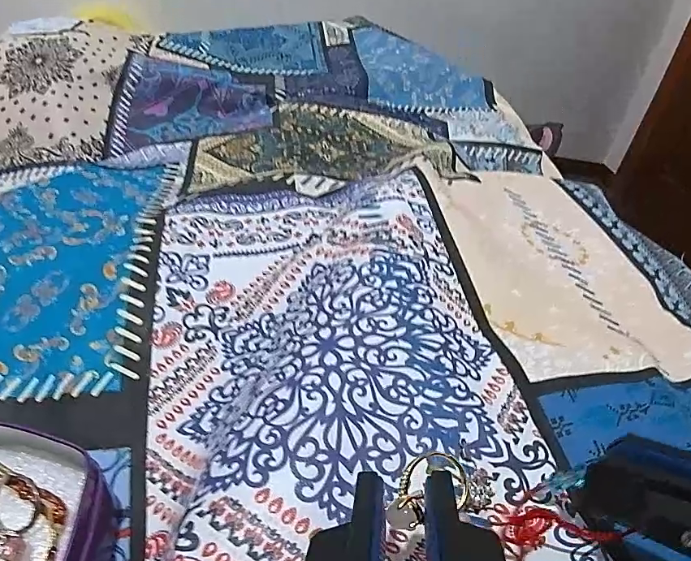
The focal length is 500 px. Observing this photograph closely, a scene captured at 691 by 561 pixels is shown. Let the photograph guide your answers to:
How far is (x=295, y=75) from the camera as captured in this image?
67.3cm

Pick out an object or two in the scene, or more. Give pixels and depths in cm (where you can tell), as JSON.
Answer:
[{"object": "gold ring", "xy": [408, 509]}, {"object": "patchwork bedspread", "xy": [326, 343], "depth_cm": 18.9}]

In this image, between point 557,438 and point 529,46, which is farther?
point 529,46

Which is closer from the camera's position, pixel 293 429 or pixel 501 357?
pixel 293 429

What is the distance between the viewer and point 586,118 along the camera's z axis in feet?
6.227

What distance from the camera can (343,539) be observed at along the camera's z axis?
0.088 meters

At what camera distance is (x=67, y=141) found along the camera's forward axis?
1.466 feet

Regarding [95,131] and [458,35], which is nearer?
[95,131]

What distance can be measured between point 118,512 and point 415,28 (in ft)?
5.257

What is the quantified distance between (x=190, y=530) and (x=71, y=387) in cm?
10.8

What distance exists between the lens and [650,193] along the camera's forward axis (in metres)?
1.791

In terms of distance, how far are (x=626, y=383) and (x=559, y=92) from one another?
1915 mm

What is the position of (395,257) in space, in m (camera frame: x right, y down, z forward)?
(0.023, -0.011, 0.232)

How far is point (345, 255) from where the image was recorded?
0.243m

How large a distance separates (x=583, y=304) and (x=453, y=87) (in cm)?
52.6

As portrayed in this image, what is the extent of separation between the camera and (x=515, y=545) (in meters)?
0.130

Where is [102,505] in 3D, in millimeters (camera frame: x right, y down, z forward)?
(-86, 72, 143)

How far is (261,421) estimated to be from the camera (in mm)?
163
